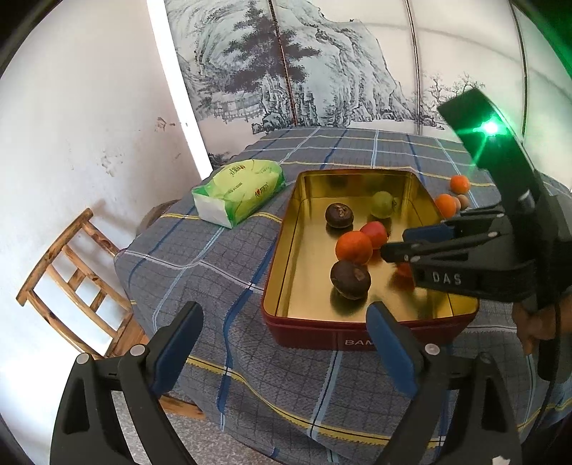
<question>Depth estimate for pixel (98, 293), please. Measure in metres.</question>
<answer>0.515</answer>
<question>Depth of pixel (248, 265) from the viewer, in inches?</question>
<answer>9.9</answer>
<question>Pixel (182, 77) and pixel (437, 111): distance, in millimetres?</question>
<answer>1103</answer>
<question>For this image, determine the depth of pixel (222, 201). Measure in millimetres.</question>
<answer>291</answer>
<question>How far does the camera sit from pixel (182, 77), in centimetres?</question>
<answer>73.6</answer>
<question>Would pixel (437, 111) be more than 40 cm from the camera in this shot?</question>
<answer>yes</answer>
